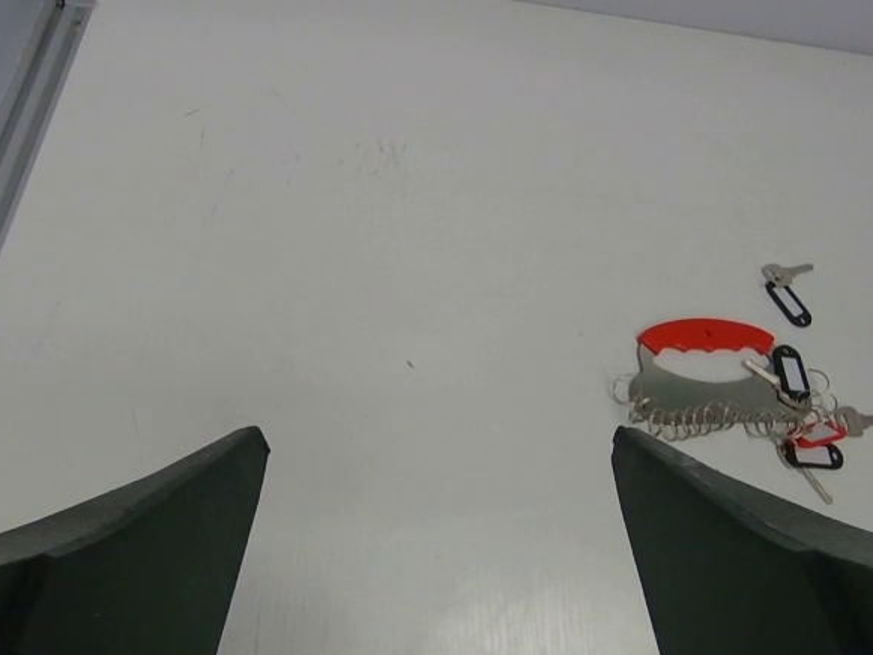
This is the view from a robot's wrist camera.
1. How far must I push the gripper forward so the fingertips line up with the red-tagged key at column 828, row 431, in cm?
16.6 cm
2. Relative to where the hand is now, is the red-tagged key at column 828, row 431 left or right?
right
